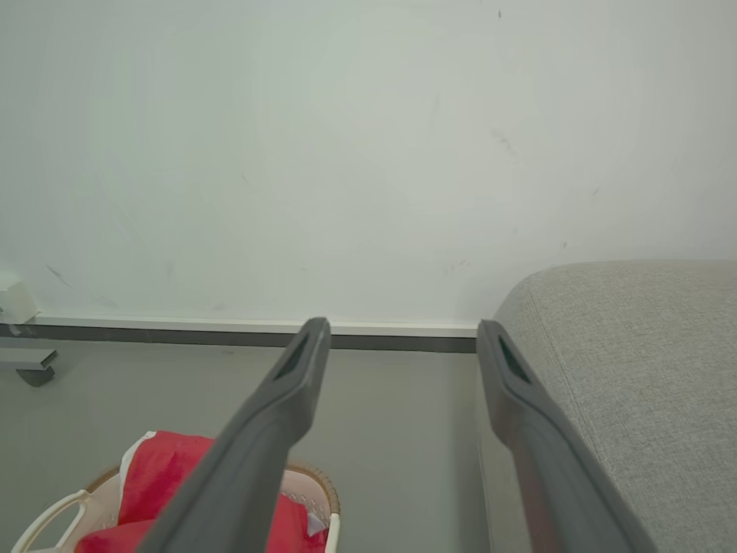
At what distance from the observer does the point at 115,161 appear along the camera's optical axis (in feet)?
2.33

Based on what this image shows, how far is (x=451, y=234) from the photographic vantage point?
0.67 metres

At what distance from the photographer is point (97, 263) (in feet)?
2.72

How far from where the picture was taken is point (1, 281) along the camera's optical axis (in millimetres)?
875

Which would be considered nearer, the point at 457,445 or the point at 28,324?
the point at 457,445

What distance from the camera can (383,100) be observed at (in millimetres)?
586

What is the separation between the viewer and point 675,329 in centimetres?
27.1

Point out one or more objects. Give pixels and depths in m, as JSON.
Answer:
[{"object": "clothing", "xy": [163, 468], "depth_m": 0.444}]

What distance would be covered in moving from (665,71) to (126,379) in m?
1.10

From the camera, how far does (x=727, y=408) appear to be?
7.97 inches

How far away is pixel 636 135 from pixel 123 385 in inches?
41.02

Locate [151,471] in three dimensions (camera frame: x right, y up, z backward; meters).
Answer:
(-0.254, -0.228, -0.442)

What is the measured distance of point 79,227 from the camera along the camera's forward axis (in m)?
0.79

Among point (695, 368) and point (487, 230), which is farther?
point (487, 230)

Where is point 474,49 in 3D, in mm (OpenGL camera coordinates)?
(149, 319, -533)

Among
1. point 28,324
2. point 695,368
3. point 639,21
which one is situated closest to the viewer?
point 695,368

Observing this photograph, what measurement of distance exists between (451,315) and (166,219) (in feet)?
1.88

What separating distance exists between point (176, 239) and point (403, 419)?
55.2 centimetres
